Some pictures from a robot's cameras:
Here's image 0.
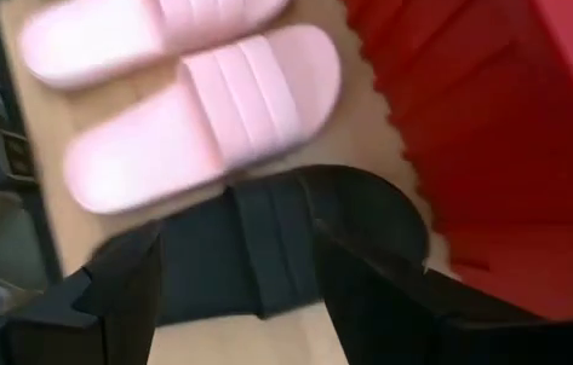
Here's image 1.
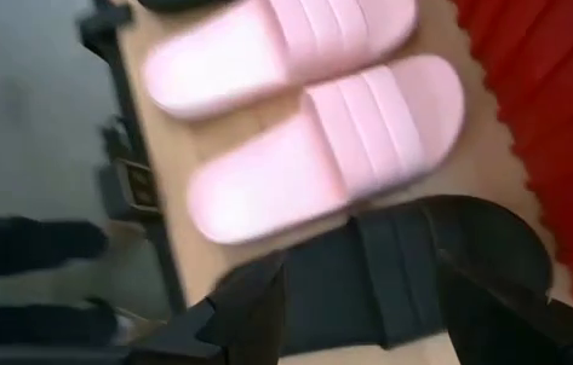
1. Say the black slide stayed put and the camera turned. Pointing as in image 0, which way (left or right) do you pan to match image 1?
left
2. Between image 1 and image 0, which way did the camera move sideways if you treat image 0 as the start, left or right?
left
